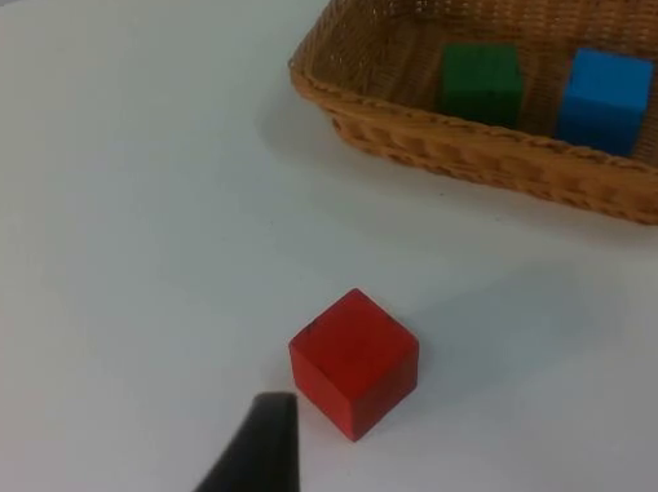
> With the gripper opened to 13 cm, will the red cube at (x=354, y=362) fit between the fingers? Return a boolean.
True
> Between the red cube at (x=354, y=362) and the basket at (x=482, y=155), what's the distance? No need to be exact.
Approx. 17 cm.
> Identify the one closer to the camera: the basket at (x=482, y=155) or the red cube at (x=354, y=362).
The red cube.
